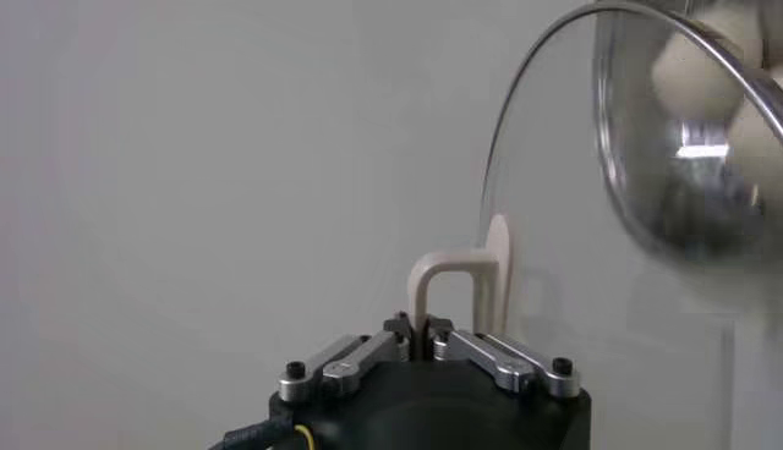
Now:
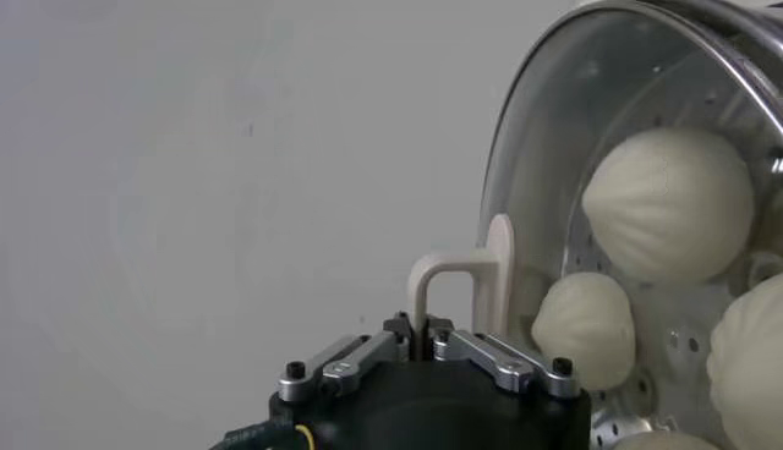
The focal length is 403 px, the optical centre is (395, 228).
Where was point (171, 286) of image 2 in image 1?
[313, 142]
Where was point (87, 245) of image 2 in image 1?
[247, 113]
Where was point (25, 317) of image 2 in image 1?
[207, 176]
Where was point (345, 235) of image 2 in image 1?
[458, 83]
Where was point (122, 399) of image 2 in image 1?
[280, 240]
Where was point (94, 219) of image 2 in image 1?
[251, 91]
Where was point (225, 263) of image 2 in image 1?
[355, 118]
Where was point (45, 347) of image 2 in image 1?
[222, 200]
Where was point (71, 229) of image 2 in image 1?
[235, 101]
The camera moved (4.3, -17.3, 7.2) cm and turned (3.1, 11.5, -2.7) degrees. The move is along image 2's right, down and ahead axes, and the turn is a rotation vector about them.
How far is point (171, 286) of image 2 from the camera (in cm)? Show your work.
In image 1: (313, 142)
Lens distortion: small
With the camera's turn undone = (313, 142) rotated by (-3.1, -11.5, 2.7) degrees = (229, 154)
Parallax in y = 154 - 286 = -132 px
Pixels from centre = 154 - 228 = -74 px
Depth = (focal length · move down - pixels from centre · move ahead) / parallax = (403 · (-17.3) - (-74) · 7.2) / (-132) = (-6971.9 - (-532.8)) / (-132) = -6439.1 / (-132) = 48.8 cm
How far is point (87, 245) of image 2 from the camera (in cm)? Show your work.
In image 1: (247, 113)
Lens distortion: small
With the camera's turn undone = (247, 113) rotated by (-3.1, -11.5, 2.7) degrees = (156, 117)
Parallax in y = 117 - 245 = -128 px
Pixels from centre = 117 - 228 = -111 px
Depth = (focal length · move down - pixels from centre · move ahead) / parallax = (403 · (-17.3) - (-111) · 7.2) / (-128) = (-6971.9 - (-799.2)) / (-128) = -6172.7 / (-128) = 48.2 cm
